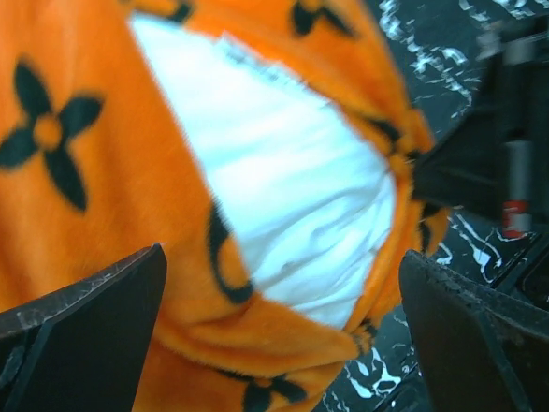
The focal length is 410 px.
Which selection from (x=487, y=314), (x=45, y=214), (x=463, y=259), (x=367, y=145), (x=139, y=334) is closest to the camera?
(x=487, y=314)

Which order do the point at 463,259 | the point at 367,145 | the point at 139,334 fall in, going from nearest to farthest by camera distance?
the point at 139,334 → the point at 367,145 → the point at 463,259

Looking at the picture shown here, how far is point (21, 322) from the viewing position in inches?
3.12

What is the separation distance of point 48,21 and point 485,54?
0.643 feet

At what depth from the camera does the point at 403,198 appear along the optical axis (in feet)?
0.835

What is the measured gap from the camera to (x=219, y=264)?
178 mm

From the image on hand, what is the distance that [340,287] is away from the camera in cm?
23.2

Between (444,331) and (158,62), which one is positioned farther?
(158,62)

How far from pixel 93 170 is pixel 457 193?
0.194m

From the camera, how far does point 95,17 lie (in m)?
0.168

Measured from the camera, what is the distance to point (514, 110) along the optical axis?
0.587 ft

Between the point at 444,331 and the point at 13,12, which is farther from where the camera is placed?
the point at 13,12

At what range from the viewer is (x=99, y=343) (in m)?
0.099

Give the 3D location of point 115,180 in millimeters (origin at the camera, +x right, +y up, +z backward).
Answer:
(-64, 10, -165)

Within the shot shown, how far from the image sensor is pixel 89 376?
0.310 feet

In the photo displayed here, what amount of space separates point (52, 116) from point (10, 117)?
0.051 feet

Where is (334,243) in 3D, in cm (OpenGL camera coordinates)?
(3.3, -2.1, -22.4)

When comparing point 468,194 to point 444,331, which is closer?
point 444,331

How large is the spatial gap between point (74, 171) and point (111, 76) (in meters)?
0.042

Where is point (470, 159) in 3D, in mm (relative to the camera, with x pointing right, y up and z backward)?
(109, 26, -221)

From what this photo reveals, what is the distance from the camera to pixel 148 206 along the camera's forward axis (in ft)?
0.551

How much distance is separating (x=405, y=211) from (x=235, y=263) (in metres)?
0.128

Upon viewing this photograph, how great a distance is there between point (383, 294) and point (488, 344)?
180 millimetres
